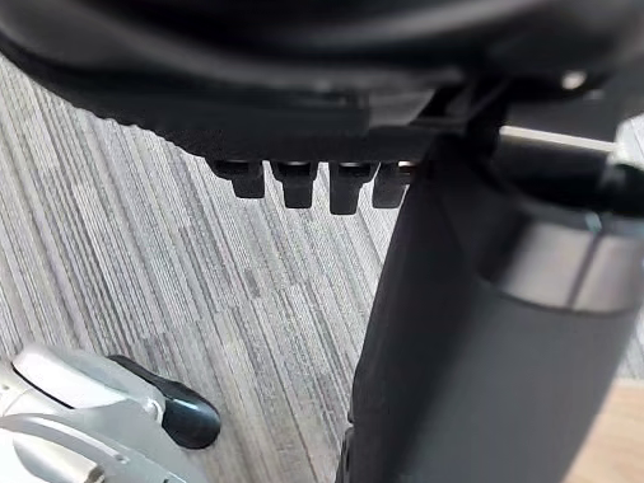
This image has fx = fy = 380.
So how far away from us is the surface at x=234, y=155 in this picture (inches)? Roughly is fine.
3

The surface at x=47, y=435 or the surface at x=317, y=296: which one is nearer the camera?
surface at x=47, y=435

Estimate how far from the lens the surface at x=256, y=313 is. Answer in inches. Roughly is fine.
23

For this photo, is the surface at x=225, y=367 or the surface at x=61, y=47 closer to the camera?
surface at x=61, y=47

What distance separates the surface at x=60, y=254 from the camera (inches)? Roughly is fine.
21

how far is it the surface at x=60, y=254 to the surface at x=256, y=313
Answer in inches. Roughly is fine.
11

Next, the distance between the surface at x=234, y=155 and the surface at x=47, y=435. Answer in inches. Roughly is fine.
6

